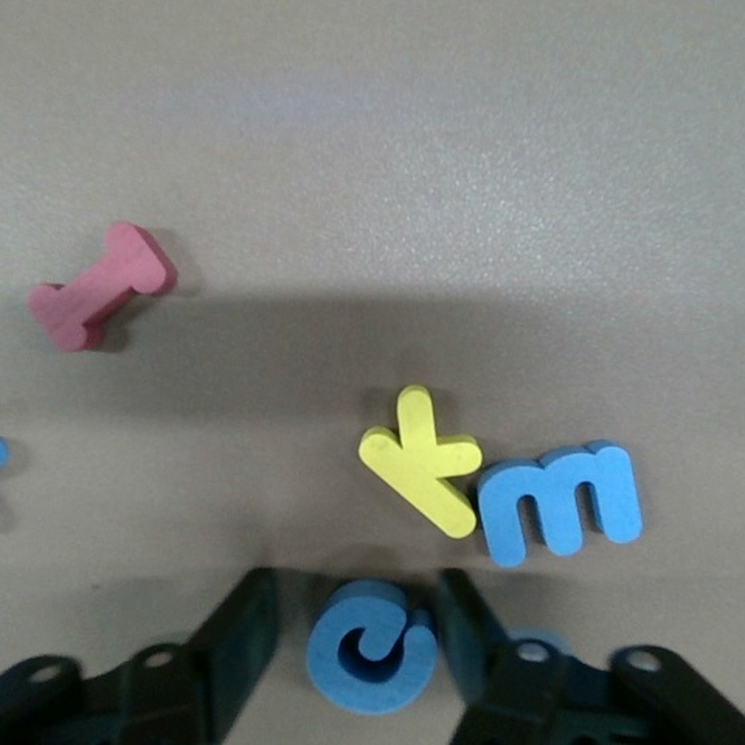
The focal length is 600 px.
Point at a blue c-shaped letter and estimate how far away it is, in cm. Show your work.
Location: (371, 646)
Edge pixels: (344, 707), (403, 589)
Apparent size = sqrt((403 - 344)^2 + (707 - 589)^2) = 132 px
Real size ≈ 3.1 cm
Distance = focal length * real size / apparent size = 600 * 3.1 / 132 = 14.1 cm
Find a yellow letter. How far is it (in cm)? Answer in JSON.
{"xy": [424, 458], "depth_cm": 13.7}
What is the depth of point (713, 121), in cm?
13.3
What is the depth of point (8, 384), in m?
0.145
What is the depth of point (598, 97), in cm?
13.2
